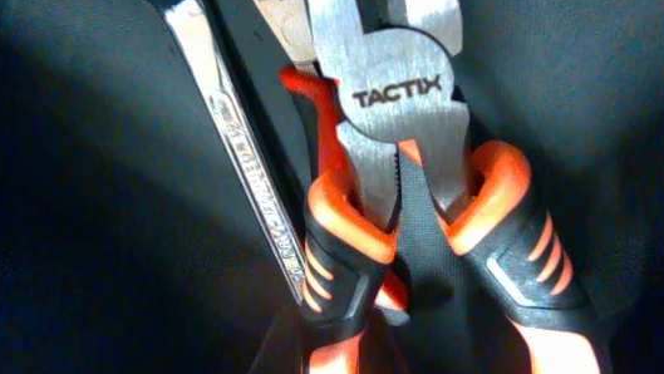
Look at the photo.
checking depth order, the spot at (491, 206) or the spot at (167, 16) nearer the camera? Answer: spot at (491, 206)
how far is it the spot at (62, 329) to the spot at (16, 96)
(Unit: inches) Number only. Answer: 2.7
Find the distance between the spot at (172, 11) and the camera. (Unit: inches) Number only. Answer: 3.9
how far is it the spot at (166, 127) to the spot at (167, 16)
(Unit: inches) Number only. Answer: 1.2
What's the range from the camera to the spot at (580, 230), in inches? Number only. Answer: 4.6
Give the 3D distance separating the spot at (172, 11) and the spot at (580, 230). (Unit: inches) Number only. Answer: 4.9
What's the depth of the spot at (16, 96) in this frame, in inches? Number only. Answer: 4.6
